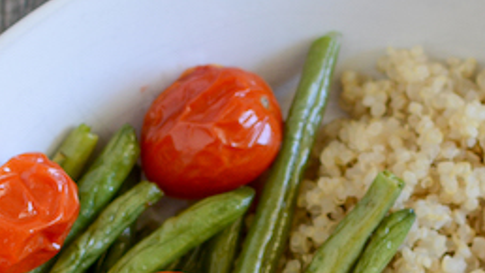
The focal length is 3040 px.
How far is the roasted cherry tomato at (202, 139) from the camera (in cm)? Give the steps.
Opposite edges: (141, 131), (282, 131)
Real span ≈ 3.1 cm
Span in pixels = 282 - 141 = 141 px
Distance from the camera = focal length * real span / span in pixels = 3040 * 3.1 / 141 = 66.8 cm
